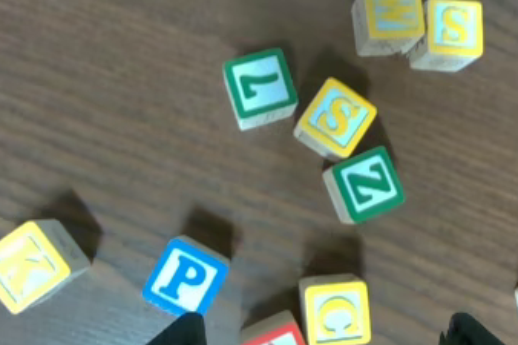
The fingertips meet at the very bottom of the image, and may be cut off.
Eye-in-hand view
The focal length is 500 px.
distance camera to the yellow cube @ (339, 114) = 25cm
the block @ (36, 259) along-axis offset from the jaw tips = 11cm
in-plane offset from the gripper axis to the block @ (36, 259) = 13cm to the left, 6cm down
